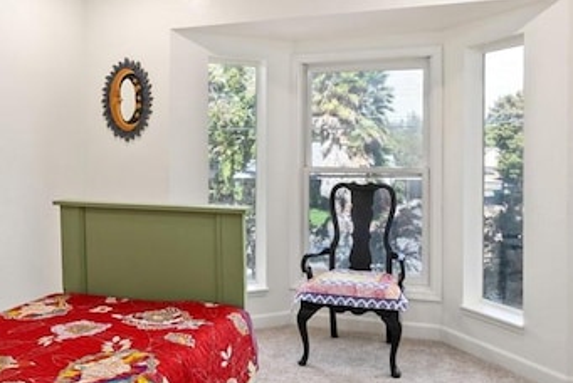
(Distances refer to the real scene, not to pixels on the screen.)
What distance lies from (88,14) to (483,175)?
9.75 ft

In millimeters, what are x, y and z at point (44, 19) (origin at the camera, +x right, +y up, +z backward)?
(-1591, 1133, -3392)

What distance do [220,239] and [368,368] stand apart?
1331mm

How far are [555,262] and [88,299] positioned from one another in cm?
243

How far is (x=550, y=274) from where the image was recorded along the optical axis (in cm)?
296

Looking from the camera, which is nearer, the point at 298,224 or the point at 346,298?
the point at 346,298

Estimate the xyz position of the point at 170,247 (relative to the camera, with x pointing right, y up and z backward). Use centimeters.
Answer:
(-58, -27, -266)

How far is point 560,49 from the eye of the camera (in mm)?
2834

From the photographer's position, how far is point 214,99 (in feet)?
12.9

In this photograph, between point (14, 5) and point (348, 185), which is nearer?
point (14, 5)

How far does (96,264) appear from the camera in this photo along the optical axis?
2.79 m

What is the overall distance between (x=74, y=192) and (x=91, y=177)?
16 centimetres

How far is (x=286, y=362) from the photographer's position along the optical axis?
335 cm

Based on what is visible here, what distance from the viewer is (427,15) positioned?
328 centimetres

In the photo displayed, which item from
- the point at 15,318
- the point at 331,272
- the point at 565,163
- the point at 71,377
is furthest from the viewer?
the point at 331,272

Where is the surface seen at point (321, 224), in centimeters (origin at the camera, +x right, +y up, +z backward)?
(26, -24, -408)

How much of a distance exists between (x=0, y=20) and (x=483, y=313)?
343 cm

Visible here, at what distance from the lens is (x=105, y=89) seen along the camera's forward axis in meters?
3.74

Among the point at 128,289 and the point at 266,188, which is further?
the point at 266,188

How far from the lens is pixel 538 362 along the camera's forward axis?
10.0ft

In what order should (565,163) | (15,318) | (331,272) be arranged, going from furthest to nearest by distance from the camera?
1. (331,272)
2. (565,163)
3. (15,318)

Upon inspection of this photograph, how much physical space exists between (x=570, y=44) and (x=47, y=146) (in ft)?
10.4

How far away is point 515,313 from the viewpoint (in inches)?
132
